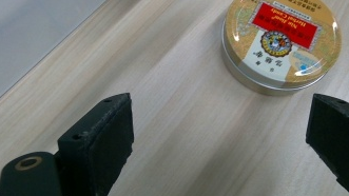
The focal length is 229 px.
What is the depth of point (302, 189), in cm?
12.8
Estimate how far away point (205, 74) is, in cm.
14.9
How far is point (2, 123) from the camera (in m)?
0.132
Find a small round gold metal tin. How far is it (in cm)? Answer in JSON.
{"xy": [281, 36], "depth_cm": 13.3}
